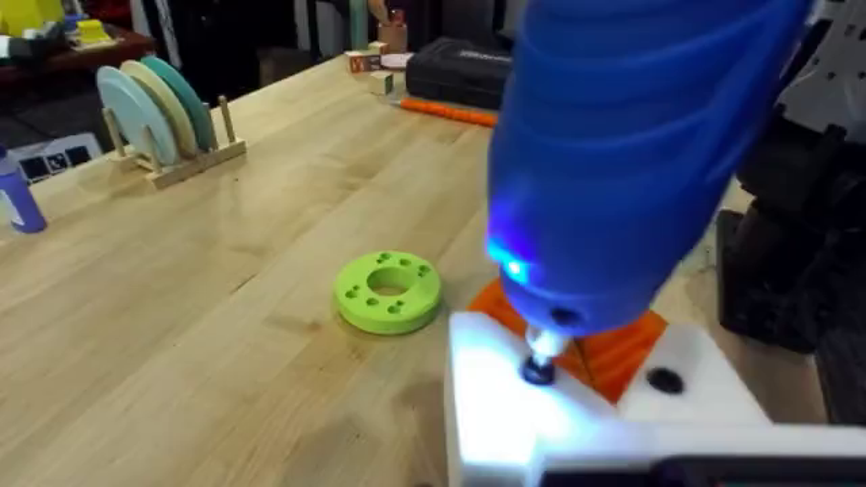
will need to grip the green disc seen at (389,284), how wide is it
Tell me briefly. 8.6 cm
Say the depth of the green disc seen at (389,284). Tell me briefly. Roughly 42.5 cm from the viewpoint.
